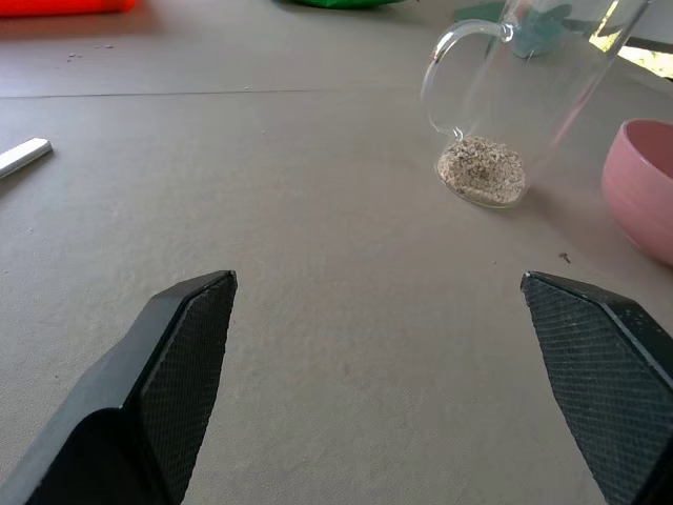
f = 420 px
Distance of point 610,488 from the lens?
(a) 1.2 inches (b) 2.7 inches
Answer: (b) 2.7 inches
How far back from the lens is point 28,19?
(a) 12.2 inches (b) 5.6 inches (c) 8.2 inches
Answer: (a) 12.2 inches
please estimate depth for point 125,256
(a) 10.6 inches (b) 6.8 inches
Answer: (b) 6.8 inches
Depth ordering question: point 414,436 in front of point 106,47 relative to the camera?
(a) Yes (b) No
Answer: (a) Yes
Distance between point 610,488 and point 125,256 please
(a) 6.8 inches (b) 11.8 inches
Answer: (a) 6.8 inches
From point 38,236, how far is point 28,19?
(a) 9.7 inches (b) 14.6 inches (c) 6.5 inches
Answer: (a) 9.7 inches
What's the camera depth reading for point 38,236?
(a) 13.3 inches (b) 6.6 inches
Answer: (b) 6.6 inches
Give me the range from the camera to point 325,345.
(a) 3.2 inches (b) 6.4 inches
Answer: (b) 6.4 inches
